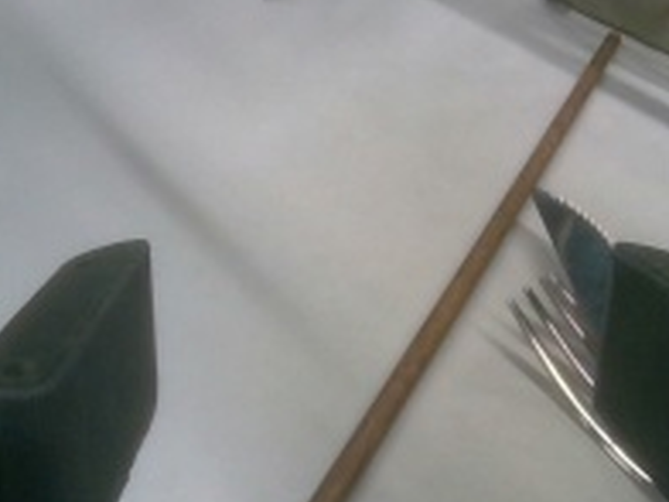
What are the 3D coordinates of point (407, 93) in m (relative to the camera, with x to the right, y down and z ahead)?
(0.024, -0.051, 0.242)

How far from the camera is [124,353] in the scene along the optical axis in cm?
8.5

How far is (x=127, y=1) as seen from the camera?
285 mm

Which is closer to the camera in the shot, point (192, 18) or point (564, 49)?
point (564, 49)

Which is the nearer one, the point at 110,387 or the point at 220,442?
the point at 110,387

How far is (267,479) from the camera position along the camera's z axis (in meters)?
0.168

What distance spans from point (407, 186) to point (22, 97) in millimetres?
140

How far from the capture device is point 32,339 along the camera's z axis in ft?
0.239

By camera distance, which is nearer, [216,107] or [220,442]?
[220,442]

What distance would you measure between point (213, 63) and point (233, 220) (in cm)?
7.3

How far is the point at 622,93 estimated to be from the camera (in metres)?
0.235

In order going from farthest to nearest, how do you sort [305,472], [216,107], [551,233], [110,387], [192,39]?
[192,39] → [216,107] → [551,233] → [305,472] → [110,387]

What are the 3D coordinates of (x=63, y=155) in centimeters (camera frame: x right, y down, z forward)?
(-8.8, -3.1, 23.6)

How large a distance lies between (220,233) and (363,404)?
0.219ft

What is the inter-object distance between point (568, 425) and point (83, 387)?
0.129m

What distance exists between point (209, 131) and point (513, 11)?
4.58 inches

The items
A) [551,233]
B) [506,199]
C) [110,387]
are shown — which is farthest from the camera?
[506,199]

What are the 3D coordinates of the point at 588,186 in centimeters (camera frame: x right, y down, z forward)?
(7.2, -1.9, 21.3)

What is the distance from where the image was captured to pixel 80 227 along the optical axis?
0.217m

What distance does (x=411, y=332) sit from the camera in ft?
0.617

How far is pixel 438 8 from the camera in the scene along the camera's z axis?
26.8 centimetres

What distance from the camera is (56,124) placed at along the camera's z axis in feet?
0.803

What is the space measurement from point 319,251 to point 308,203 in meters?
0.018
